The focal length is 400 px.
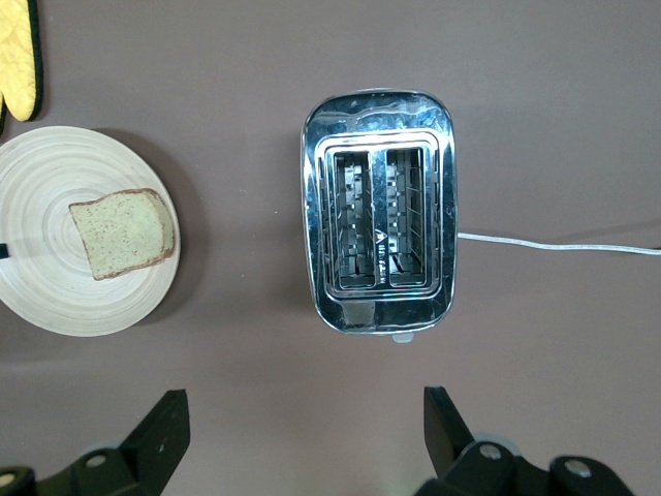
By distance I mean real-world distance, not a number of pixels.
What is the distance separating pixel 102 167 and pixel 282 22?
32.3 centimetres

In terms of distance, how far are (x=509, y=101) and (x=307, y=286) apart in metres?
0.388

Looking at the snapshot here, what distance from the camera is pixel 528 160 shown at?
55.8cm

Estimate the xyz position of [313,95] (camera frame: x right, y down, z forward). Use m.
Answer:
(-0.027, -0.214, 0.555)

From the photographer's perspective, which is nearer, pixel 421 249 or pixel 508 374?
pixel 421 249

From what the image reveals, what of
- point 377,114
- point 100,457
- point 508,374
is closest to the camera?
point 100,457

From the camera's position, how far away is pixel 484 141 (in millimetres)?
556

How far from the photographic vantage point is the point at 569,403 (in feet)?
2.051

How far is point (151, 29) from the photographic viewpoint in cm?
54.8

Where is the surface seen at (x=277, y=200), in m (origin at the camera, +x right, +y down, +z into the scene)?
(-0.081, -0.071, 0.586)

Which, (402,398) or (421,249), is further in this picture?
(402,398)

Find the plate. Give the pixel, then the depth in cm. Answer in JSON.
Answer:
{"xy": [61, 289], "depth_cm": 60.6}

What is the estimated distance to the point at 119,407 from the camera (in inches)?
26.10

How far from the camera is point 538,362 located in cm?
61.4

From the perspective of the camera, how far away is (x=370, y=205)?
0.403 meters

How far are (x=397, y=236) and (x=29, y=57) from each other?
1.839 ft

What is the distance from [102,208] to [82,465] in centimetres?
54.2

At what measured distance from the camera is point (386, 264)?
1.353ft

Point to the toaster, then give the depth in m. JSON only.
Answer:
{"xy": [379, 226], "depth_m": 0.406}
